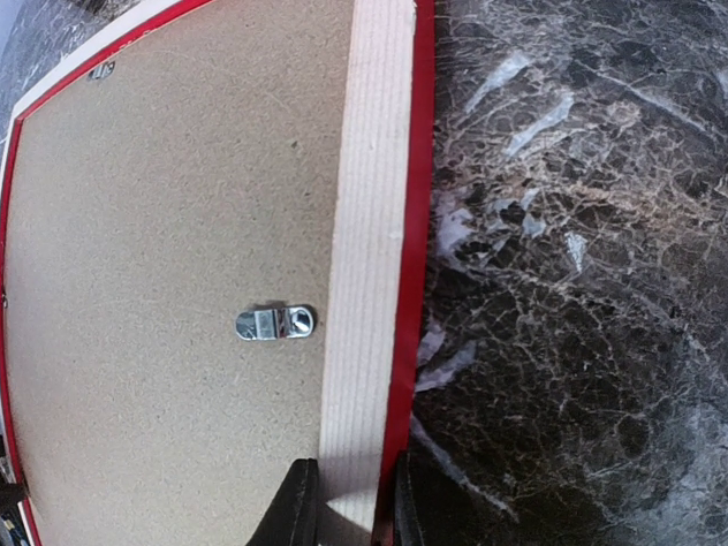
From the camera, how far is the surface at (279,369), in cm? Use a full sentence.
From the lens, the surface at (279,369) is about 10.4 cm away.
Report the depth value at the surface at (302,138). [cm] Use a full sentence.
In camera coordinates, the surface at (302,138) has a depth of 10.4 cm.
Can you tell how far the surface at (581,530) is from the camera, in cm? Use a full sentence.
Along the camera's viewing axis, the surface at (581,530) is 7.7 cm out.
